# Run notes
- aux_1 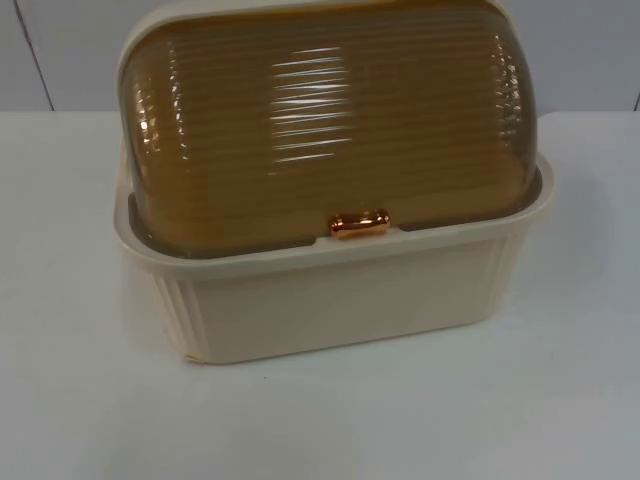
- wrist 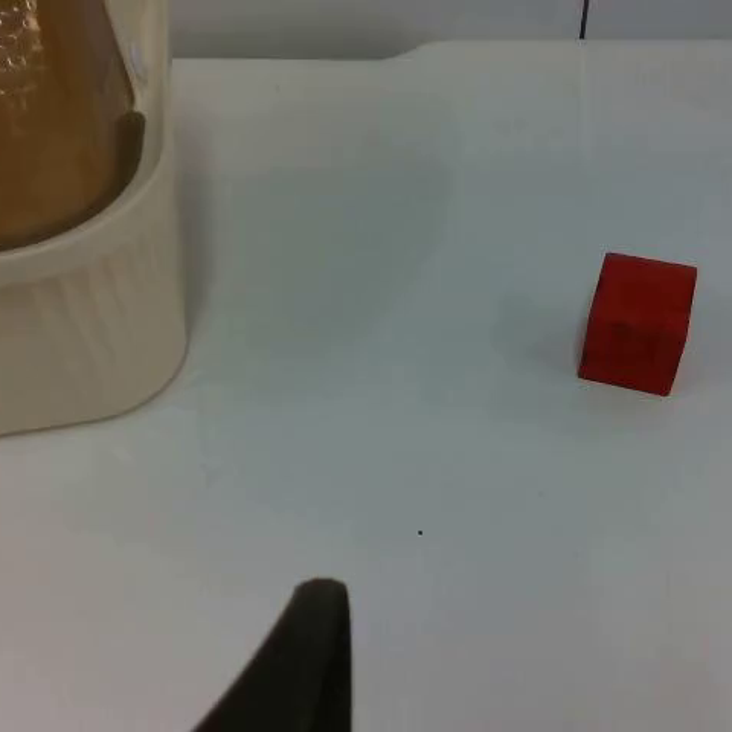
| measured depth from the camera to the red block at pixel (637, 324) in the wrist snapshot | 462 mm. |
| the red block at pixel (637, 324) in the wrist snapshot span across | 47 mm. |
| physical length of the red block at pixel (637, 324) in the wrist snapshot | 68 mm. |
